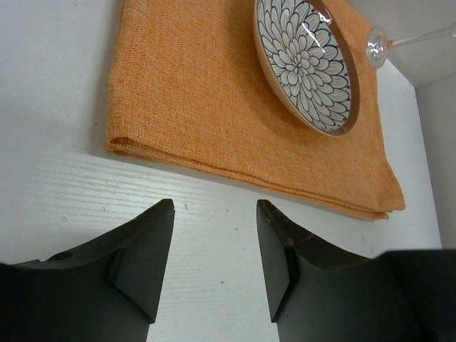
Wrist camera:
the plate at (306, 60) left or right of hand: Right
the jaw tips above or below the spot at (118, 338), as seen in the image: Above
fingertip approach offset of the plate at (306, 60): 27.5 centimetres
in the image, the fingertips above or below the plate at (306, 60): Below
